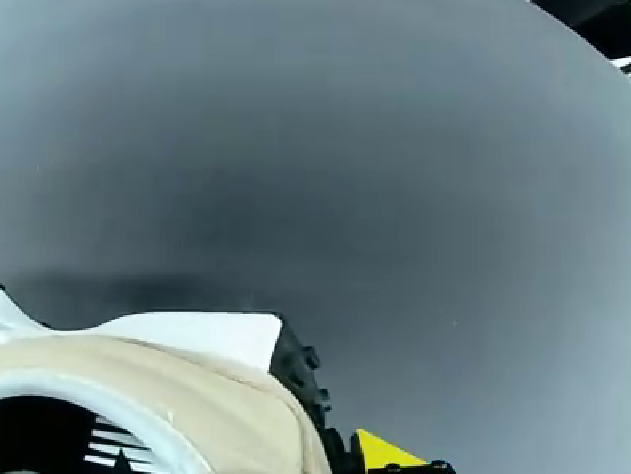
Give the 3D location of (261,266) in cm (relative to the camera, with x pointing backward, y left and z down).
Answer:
(-21.2, 3.4, 1.8)

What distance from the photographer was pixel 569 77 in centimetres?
27.8

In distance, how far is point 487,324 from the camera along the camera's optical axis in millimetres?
229

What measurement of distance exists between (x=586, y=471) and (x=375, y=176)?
425 mm

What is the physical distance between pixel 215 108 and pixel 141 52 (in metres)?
0.092

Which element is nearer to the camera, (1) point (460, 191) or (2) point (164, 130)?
(2) point (164, 130)

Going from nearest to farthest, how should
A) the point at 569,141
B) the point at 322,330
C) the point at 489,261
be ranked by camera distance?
the point at 322,330 < the point at 489,261 < the point at 569,141

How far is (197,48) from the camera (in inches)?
8.75

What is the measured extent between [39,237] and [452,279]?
0.310 metres

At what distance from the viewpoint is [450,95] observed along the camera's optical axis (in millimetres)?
246

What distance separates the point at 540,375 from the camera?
0.764ft

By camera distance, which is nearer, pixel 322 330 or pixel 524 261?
pixel 322 330

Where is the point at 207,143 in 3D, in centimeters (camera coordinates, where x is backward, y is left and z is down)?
(-21.6, 7.2, -6.5)

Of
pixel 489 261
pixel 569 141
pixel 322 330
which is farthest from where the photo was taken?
pixel 569 141

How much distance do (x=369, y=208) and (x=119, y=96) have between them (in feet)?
0.674

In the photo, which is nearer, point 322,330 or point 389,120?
point 322,330

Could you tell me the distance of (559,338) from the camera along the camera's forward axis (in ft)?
0.785

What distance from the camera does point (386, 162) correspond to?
0.231 m

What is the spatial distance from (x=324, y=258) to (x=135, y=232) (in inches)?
5.02

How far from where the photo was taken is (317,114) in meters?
0.228

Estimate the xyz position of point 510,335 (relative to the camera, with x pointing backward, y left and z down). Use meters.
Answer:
(-0.232, -0.157, 0.073)

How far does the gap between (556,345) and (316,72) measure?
0.997ft

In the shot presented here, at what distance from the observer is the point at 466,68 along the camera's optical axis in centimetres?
25.2
